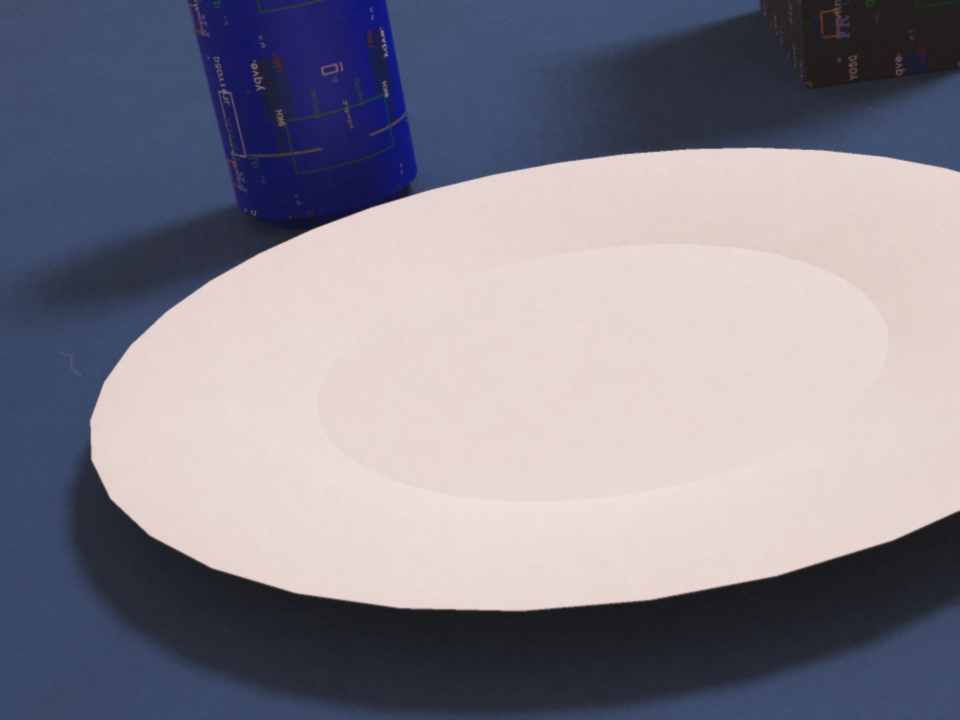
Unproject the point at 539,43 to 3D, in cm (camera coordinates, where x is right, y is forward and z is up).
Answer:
(2.7, 63.2, 14.6)

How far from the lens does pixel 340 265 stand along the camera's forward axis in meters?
0.374

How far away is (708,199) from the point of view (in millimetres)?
378

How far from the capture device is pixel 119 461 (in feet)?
0.921

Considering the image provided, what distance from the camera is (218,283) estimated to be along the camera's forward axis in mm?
367

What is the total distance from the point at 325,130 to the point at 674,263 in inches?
5.00

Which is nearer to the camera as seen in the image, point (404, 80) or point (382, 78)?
point (382, 78)

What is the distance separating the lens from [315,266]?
37.4cm

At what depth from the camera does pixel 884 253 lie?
33.1 centimetres

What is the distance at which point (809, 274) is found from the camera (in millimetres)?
336

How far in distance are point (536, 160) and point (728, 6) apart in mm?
217

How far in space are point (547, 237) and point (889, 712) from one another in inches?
8.05

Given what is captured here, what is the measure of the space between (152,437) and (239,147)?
0.164 meters

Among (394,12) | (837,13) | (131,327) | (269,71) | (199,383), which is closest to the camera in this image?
(199,383)

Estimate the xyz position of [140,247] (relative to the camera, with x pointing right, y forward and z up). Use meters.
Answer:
(-0.112, 0.453, 0.037)

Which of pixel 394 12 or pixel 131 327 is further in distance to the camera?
pixel 394 12

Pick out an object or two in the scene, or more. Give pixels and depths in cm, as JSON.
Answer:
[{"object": "plate", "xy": [561, 385], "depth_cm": 30.3}]

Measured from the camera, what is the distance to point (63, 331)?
1.292ft
